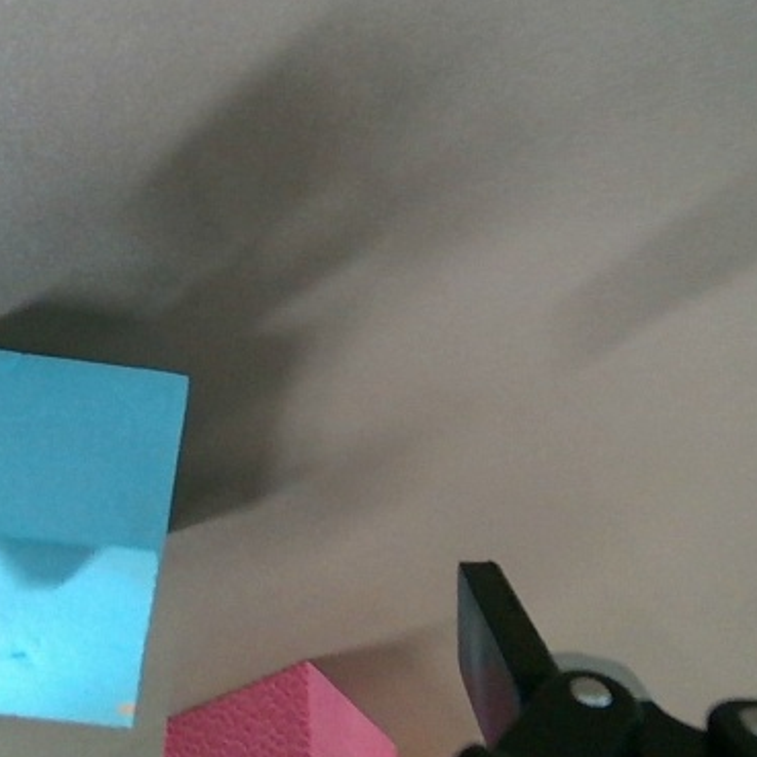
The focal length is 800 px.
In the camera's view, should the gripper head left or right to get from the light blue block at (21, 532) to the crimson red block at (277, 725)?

right

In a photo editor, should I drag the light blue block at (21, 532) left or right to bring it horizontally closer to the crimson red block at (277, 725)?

right

